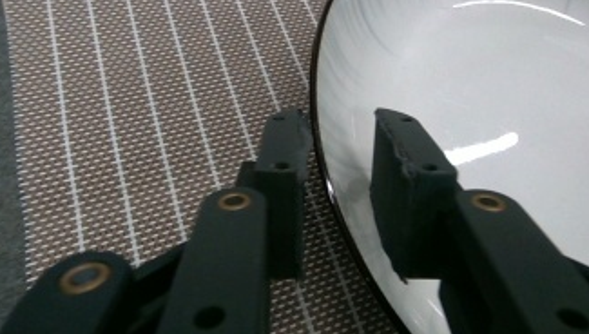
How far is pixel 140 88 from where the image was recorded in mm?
127

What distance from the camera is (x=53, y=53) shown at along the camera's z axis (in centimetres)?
12.8

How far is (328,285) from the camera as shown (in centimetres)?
11.1

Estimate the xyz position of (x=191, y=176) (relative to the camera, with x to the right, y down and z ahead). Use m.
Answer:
(-0.030, 0.003, 0.118)

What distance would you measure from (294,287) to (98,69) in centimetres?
9.2

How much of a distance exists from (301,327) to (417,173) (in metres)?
0.058

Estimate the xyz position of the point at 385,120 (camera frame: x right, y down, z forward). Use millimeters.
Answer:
(22, -11, 93)

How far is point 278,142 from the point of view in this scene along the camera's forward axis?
84 millimetres

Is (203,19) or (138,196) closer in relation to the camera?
(138,196)

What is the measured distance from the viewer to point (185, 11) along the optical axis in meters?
0.141

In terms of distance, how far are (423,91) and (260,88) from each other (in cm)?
5.6

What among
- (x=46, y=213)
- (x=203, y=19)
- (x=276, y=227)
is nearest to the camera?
(x=276, y=227)

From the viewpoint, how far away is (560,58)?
0.146 m

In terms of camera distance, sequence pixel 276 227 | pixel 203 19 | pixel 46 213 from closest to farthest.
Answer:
pixel 276 227
pixel 46 213
pixel 203 19

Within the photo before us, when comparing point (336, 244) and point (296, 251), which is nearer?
point (296, 251)

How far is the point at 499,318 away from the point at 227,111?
3.86 inches

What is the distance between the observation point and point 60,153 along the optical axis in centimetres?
11.6

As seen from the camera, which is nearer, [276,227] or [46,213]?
[276,227]

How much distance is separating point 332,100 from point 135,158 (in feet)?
0.201

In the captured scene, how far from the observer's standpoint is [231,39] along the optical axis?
5.47 inches

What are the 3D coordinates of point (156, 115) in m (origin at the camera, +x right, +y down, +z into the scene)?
(-0.043, -0.016, 0.124)

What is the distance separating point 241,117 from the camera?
0.419 ft

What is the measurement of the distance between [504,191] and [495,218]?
0.061 meters
